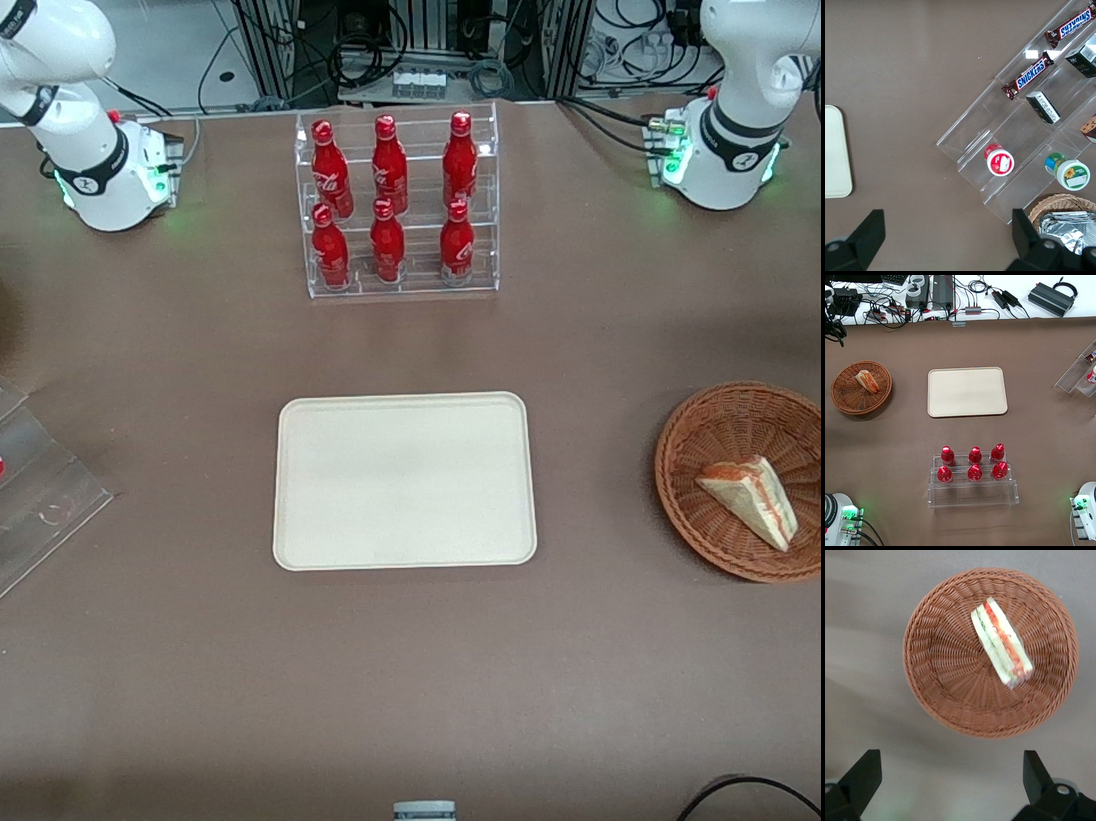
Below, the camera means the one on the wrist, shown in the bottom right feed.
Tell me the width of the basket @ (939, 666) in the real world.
roughly 0.291 m
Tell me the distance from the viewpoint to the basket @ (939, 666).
roughly 0.464 m
